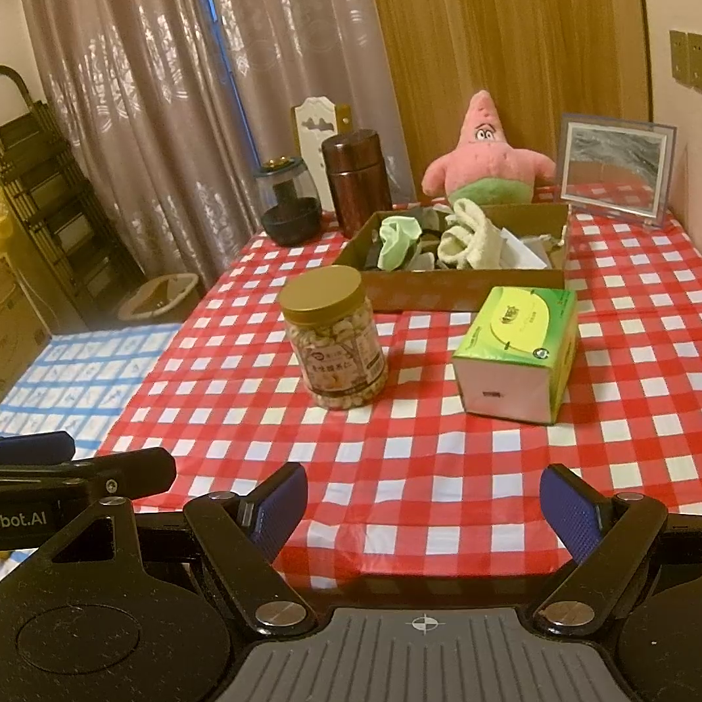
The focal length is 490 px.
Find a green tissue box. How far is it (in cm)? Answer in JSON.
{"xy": [517, 352], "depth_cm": 43.5}
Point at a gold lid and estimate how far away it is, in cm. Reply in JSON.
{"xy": [323, 295], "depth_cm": 49.3}
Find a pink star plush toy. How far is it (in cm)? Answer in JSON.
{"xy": [487, 152], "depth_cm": 79.1}
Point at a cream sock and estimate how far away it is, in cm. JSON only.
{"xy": [471, 242], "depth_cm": 64.5}
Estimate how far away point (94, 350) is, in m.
1.355
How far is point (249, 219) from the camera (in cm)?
196.6
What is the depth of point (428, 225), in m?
0.732
